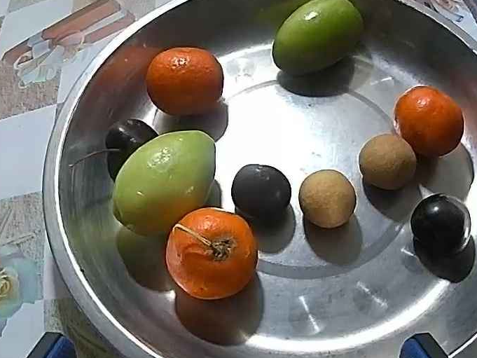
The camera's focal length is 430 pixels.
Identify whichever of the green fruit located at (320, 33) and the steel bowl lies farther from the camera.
The green fruit.
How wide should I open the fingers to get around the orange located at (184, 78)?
39 mm.
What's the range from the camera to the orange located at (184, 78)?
202 mm.
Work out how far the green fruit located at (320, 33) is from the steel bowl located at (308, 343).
156 mm.
